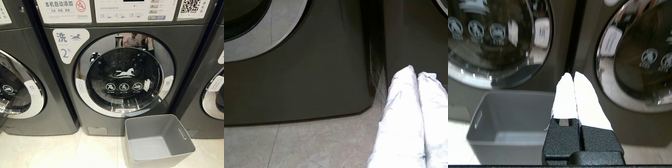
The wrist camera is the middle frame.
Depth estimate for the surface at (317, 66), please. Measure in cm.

78 centimetres

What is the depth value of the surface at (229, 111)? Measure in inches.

37 inches

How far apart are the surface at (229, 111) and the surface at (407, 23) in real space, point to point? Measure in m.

0.61 metres

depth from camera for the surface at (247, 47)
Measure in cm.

71 centimetres

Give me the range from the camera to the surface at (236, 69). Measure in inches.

31 inches

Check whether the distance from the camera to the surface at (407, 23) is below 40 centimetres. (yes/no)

no

